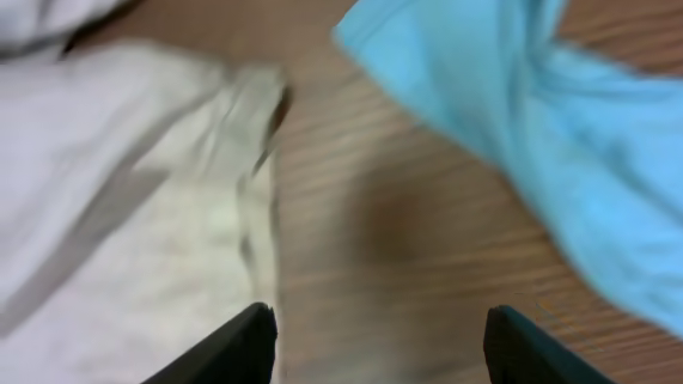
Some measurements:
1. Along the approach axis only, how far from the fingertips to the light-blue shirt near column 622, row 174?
The light-blue shirt near column 622, row 174: 141 mm.
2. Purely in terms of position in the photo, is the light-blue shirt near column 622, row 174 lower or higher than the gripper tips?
In the photo, the light-blue shirt near column 622, row 174 appears higher than the gripper tips.
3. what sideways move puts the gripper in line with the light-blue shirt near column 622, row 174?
Looks like 144 mm to the right.
